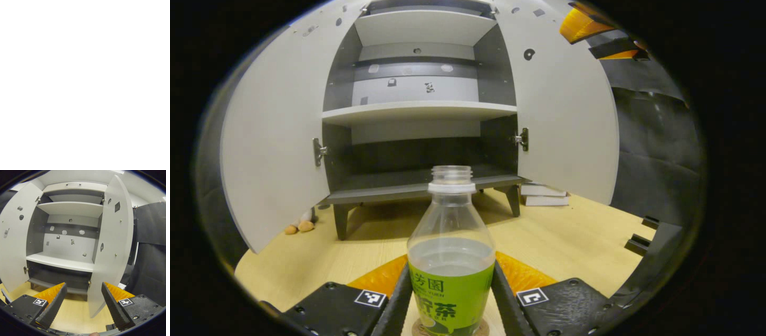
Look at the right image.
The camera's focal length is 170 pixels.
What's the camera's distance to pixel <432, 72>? Depth: 0.545 metres.
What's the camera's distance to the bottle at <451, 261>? Depth: 0.083 metres.
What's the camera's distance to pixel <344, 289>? Depth: 0.050 metres.
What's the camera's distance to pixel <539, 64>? Depth: 0.276 metres.
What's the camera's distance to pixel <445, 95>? Depth: 0.584 metres.
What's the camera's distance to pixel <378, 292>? Depth: 0.058 metres.
